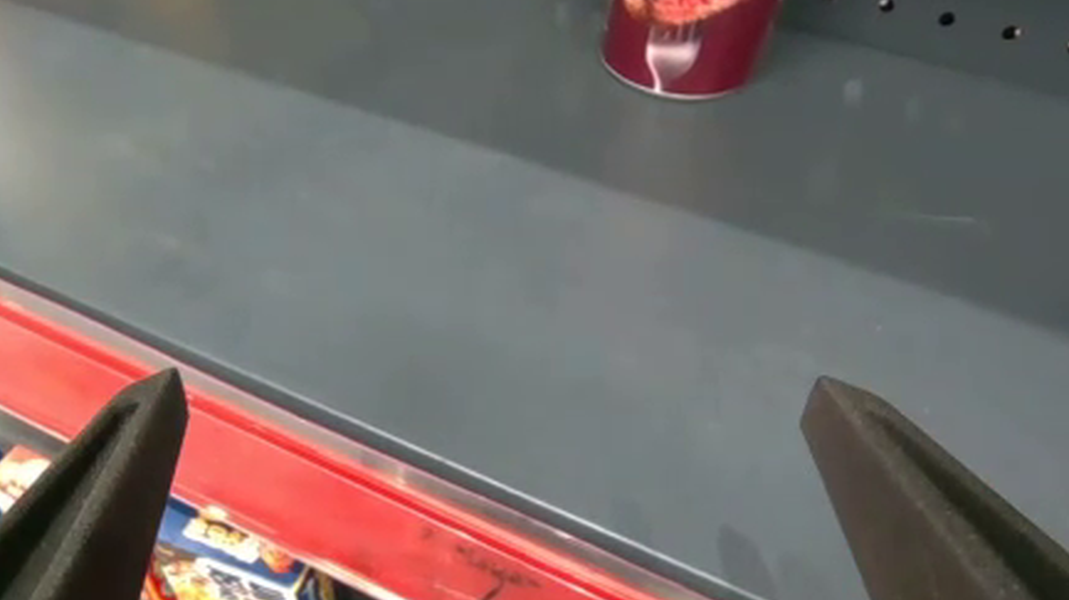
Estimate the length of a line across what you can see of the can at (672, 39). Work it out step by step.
True span ≈ 6.9 cm
Edge pixels: (606, 39), (766, 39)
Span in pixels = 766 - 606 = 160 px
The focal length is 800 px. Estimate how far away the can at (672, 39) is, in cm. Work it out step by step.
Distance = focal length * true span / span in pixels = 800 * 6.9 / 160 = 34.5 cm
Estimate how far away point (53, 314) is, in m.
0.289
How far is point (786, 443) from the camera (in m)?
0.257
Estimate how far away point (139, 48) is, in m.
0.376
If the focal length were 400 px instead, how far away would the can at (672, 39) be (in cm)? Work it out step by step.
Distance = focal length * true span / span in pixels = 400 * 6.9 / 160 = 17.2 cm
